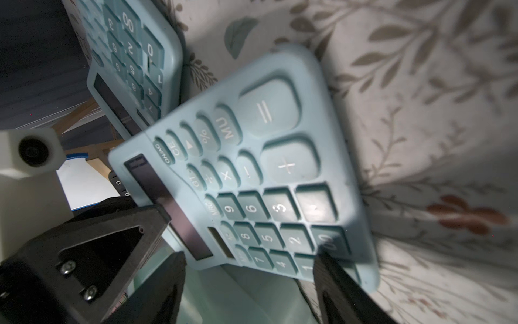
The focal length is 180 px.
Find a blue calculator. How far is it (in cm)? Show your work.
Location: (269, 179)
Edges: (201, 93), (312, 278)
Apparent size = sqrt((312 - 201)^2 + (278 - 93)^2) = 216 px
Actual size ≈ 10.7 cm
Depth = focal length * actual size / apparent size = 180 * 10.7 / 216 = 8.9 cm
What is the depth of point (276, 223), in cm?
9.5
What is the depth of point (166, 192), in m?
0.13
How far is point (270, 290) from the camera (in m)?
0.18
